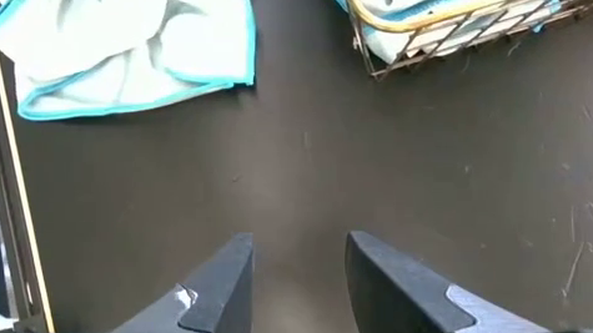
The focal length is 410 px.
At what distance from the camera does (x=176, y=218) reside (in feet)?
0.984

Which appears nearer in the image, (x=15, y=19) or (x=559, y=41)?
(x=15, y=19)

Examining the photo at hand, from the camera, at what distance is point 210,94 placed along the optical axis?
1.033 ft

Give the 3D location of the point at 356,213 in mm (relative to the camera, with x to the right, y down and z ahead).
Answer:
(42, 34, 294)

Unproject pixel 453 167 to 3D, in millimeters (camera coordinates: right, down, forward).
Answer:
(111, 1, 295)

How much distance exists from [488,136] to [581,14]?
0.110 meters

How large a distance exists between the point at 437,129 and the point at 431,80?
0.037 meters

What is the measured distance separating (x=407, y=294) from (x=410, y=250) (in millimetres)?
227

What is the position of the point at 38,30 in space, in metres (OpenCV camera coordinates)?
(-0.170, -0.090, 0.260)

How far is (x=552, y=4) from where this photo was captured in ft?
0.856

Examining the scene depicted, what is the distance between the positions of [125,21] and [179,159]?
10.2 centimetres

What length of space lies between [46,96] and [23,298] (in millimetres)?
157

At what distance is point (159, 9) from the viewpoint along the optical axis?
0.946ft

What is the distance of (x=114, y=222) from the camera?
0.302m

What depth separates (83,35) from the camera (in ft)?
0.864

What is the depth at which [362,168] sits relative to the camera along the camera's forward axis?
299 mm

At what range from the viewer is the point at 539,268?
11.08 inches

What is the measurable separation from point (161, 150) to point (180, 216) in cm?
5.4

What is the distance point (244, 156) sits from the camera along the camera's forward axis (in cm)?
30.5
